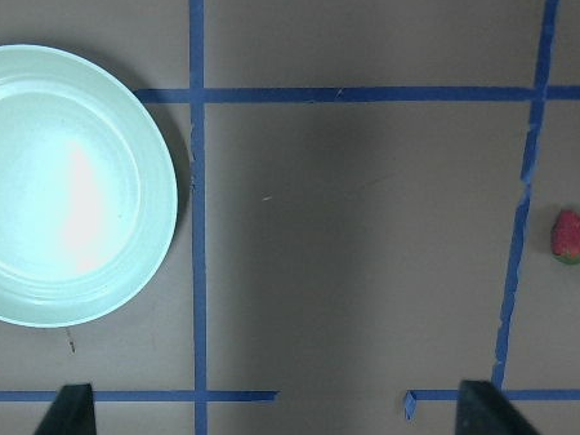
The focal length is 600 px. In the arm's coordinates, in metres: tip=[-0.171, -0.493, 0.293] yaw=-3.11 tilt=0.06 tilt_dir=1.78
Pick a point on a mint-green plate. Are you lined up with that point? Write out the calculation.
Mint-green plate: pixel (32, 174)
Spot straight below the gripper: (250, 198)
Offset right in the image: about -0.155 m
Offset up in the image: about 0.021 m
Image right, in the arm's axes = (cos(yaw), sin(yaw)) = (cos(-3.11), sin(-3.11)) = (-1.000, -0.032)
Image up, in the arm's axes = (-sin(yaw), cos(yaw)) = (0.032, -1.000)
Move = offset right * image right + offset up * image up = -0.155 * (-1.000, -0.032) + 0.021 * (0.032, -1.000) = (0.156, -0.016) m
Target = tip + move = (-0.171, -0.493) + (0.156, -0.016) = (-0.015, -0.509) m
Length of the move = sqrt(0.156^2 + (-0.016)^2) = 0.157 m
Lined up (within 0.02 m)? 0.157 >= 0.02, so no
